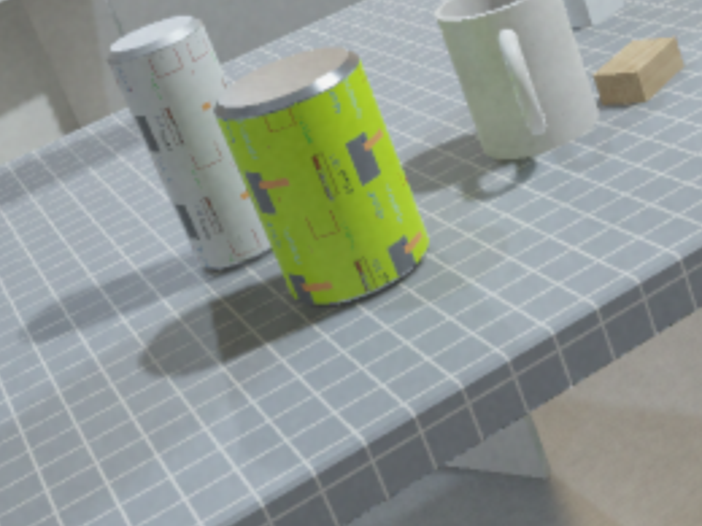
Q: For the can at (322, 176) and the block at (638, 71), whose distance to the camera is larger?
A: The block
Q: Please tell me the depth of the mug at (514, 52) as seen from the camera.
A: ~0.701 m
Q: Please identify which of the spot at (454, 28) and the spot at (649, 427) is nearest the camera.
A: The spot at (454, 28)
Q: Depth of the spot at (303, 289) from the viewer?
A: ~0.677 m
Q: Can you tell how far the spot at (341, 165) is from the camera?
A: ~0.642 m
